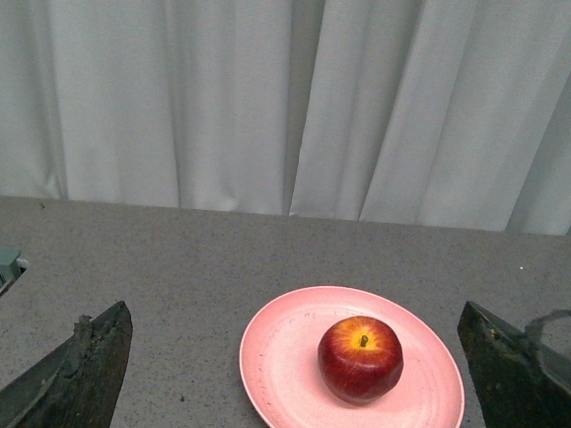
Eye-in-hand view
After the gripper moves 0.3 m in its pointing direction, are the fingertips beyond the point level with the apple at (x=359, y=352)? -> Yep
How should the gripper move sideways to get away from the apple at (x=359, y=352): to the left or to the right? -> Left
